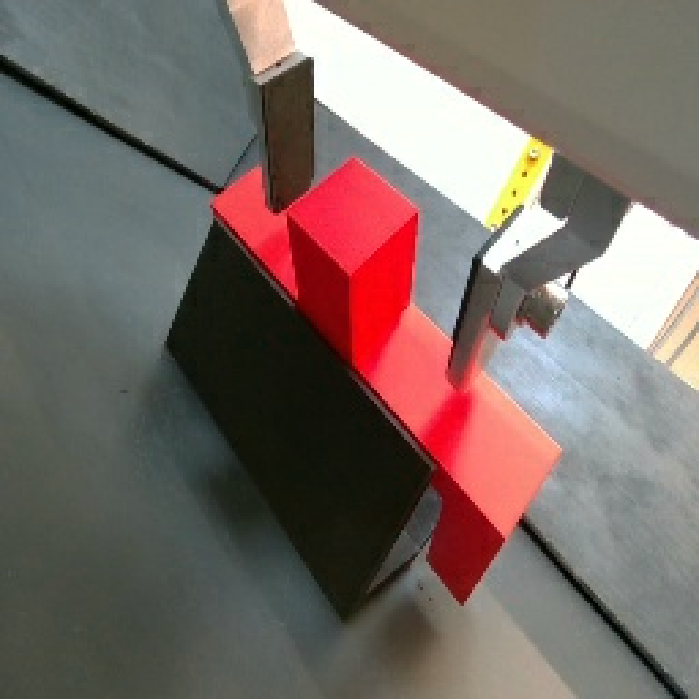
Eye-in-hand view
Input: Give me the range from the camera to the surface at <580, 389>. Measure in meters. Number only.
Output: 0.379
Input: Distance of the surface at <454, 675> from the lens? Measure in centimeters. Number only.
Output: 15.2
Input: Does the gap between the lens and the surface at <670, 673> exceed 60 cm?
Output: No
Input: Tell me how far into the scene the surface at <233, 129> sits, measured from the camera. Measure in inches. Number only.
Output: 20.9
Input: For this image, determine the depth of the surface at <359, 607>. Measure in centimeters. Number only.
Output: 14.7
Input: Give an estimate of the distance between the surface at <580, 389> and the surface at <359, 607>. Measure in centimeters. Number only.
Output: 31.3
